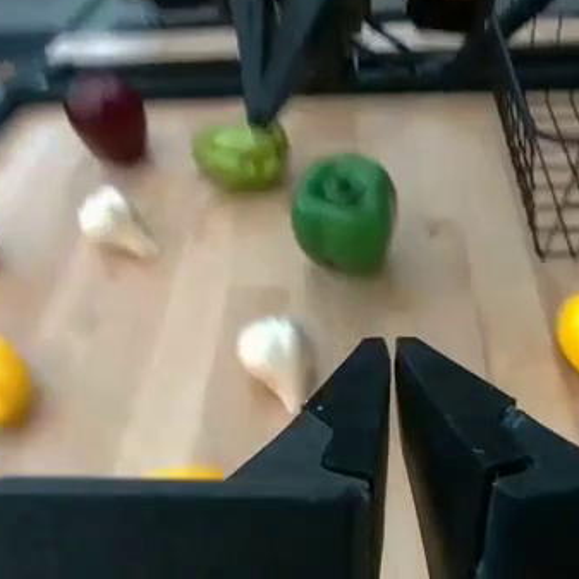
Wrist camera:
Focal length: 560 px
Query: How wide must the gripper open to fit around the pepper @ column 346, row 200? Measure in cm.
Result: 7.4
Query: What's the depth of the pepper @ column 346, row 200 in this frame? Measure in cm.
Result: 39.2
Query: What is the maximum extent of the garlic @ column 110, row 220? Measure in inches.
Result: 2.3
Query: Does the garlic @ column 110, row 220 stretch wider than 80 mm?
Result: no
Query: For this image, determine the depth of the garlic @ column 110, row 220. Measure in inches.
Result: 17.8
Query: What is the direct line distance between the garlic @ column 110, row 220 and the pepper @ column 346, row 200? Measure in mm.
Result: 200
